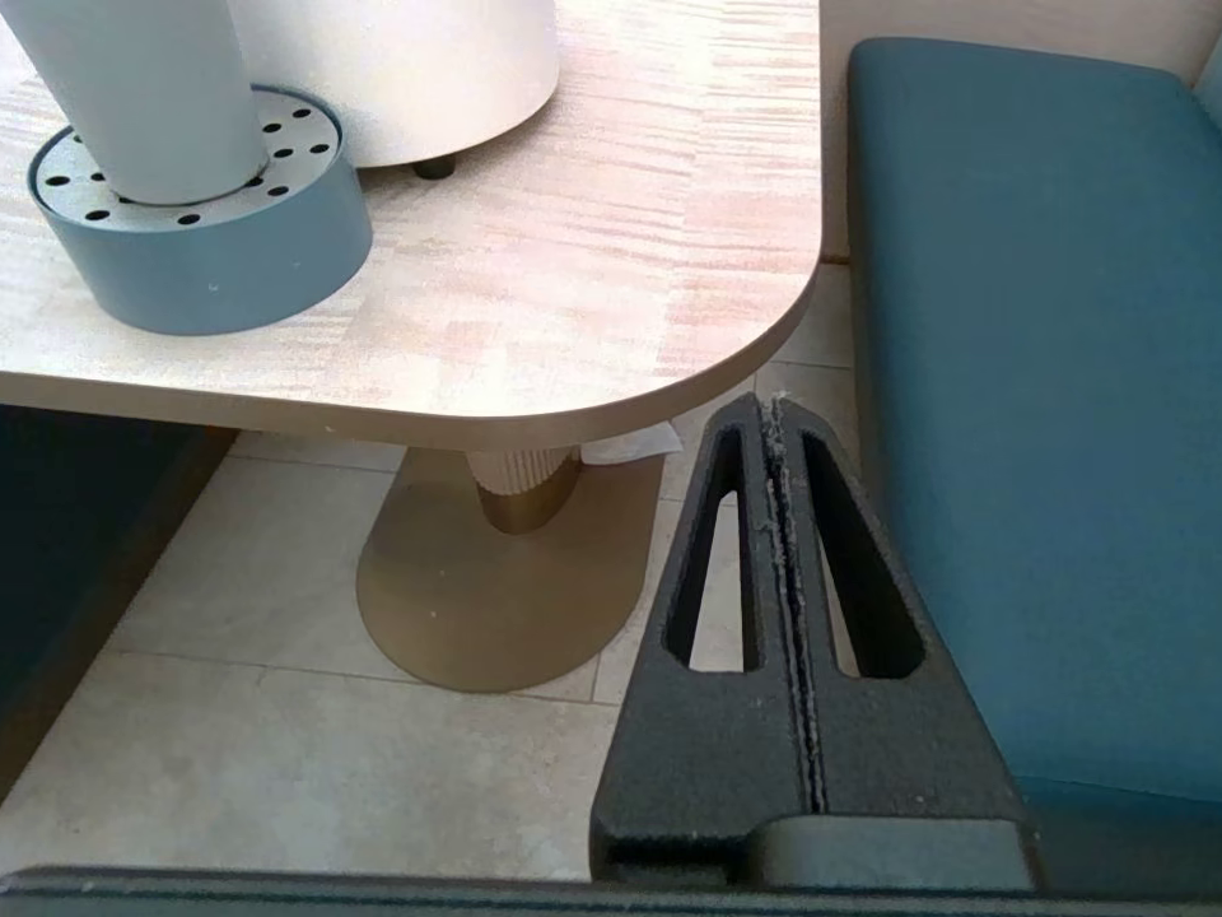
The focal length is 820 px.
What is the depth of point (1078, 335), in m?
0.787
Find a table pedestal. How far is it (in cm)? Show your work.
Location: (502, 564)
Edge pixels: (360, 558), (643, 579)
Size in the image = √((643 − 360)² + (579 − 558)²) = 284 px
True size ≈ 38.6 cm
Depth = focal length × true size ÷ size in the image = 820 × 38.6 ÷ 284 = 111.5 cm
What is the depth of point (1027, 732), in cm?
53.5
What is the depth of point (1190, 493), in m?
0.660
